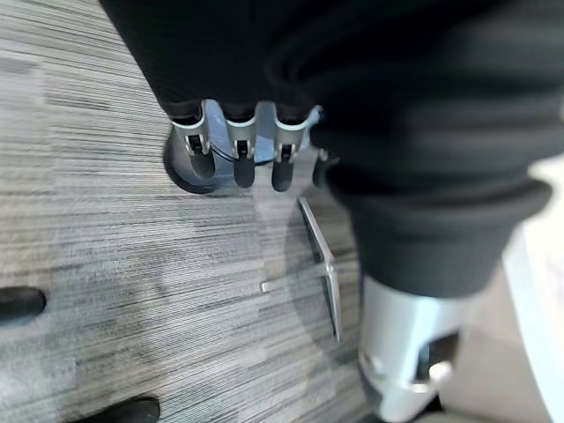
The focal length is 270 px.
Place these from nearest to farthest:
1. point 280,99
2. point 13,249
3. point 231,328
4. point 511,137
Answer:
point 511,137 < point 280,99 < point 13,249 < point 231,328

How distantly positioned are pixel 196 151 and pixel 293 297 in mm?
598

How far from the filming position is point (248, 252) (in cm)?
66.4

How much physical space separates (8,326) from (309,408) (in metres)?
0.634

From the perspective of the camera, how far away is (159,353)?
53.1 centimetres

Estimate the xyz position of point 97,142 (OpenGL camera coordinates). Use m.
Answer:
(-0.361, 0.162, -0.525)

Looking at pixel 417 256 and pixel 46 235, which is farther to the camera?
pixel 46 235

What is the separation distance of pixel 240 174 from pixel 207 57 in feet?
0.393

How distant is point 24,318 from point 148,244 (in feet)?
0.690

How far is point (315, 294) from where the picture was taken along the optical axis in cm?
75.6

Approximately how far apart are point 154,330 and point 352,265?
566mm

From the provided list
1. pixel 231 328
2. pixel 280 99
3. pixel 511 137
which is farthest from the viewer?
pixel 231 328

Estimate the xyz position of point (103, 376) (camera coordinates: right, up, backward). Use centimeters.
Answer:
(-31.9, -26.0, -47.9)

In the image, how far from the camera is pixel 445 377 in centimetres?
7.1

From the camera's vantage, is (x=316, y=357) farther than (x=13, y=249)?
Yes

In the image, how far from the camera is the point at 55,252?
47.0 centimetres

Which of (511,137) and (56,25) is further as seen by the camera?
(56,25)

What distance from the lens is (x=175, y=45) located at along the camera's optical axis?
0.073 m

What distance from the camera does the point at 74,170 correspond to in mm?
501

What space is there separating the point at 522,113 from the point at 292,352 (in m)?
0.727

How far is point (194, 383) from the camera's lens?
55.7 centimetres

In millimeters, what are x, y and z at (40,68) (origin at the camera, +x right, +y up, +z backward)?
(-448, 289, -493)

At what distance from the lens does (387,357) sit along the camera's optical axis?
7.5 cm
